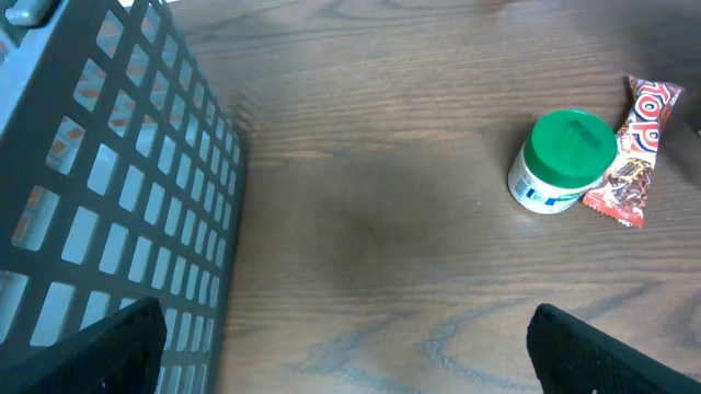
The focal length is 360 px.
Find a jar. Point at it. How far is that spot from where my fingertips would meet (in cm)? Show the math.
Where the fingertips would meet: pixel (350, 323), depth ≈ 9.5 cm
Jar: pixel (565, 158), depth ≈ 28.6 cm
Ahead = object depth - fingertip depth = 28.6 - 9.5 = 19.1 cm
Right of the fingertips ≈ 17.3 cm
Down from the fingertips ≈ -6.6 cm
Straight-line distance = sqrt(ahead^2 + right^2 + down^2) = sqrt(19.1^2 + 17.3^2 + (-6.6)^2) = 26.6 cm
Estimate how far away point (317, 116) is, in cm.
44.1
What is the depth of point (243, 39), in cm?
51.8
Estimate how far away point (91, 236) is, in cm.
17.4
